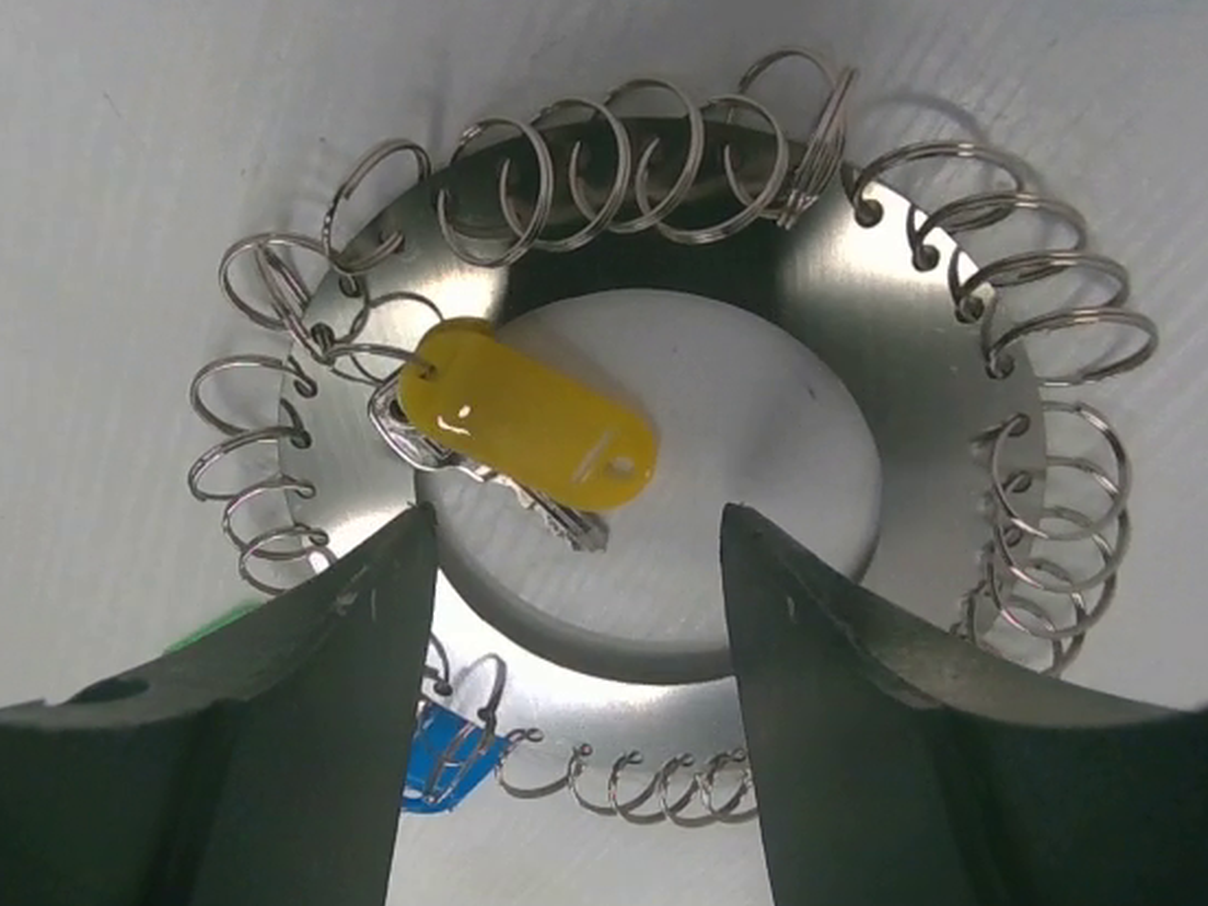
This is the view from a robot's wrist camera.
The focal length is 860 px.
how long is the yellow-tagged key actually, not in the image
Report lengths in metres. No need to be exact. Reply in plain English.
Around 0.05 metres, longest side.
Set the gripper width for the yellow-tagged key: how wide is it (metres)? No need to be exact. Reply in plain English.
Somewhere near 0.02 metres.
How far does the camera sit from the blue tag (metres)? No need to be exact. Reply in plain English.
About 0.20 metres from the camera.
